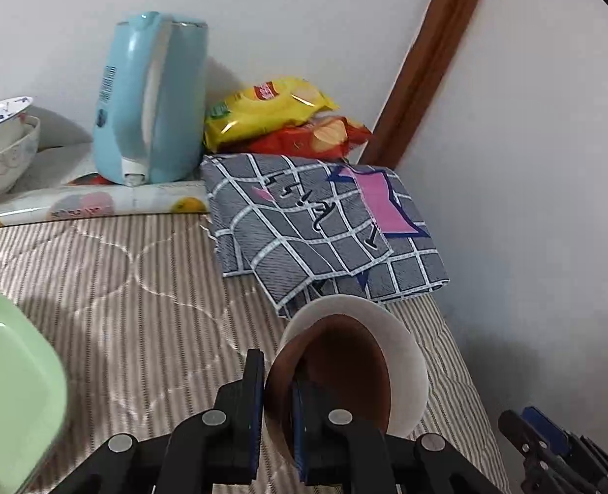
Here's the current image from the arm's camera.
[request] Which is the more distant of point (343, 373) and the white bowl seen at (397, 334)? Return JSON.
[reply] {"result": "white bowl seen at (397, 334)"}
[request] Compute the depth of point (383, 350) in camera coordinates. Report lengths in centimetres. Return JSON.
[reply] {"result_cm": 23.9}
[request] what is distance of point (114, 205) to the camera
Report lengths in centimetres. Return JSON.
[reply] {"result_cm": 27.0}
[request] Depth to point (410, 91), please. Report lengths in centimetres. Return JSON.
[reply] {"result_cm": 49.4}
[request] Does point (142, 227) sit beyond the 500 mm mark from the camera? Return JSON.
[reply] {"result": false}
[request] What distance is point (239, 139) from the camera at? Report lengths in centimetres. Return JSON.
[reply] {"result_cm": 38.4}
